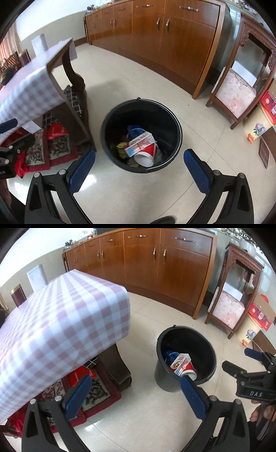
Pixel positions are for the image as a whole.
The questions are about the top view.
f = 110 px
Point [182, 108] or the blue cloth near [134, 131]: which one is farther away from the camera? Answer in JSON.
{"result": "point [182, 108]"}
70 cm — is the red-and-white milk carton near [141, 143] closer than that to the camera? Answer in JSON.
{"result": true}
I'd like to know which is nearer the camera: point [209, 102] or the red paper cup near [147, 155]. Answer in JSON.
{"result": "red paper cup near [147, 155]"}
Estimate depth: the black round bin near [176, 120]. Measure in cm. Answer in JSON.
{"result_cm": 31.7}
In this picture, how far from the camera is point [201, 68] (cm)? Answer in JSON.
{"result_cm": 54.6}
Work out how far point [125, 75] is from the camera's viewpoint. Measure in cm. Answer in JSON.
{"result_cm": 87.4}
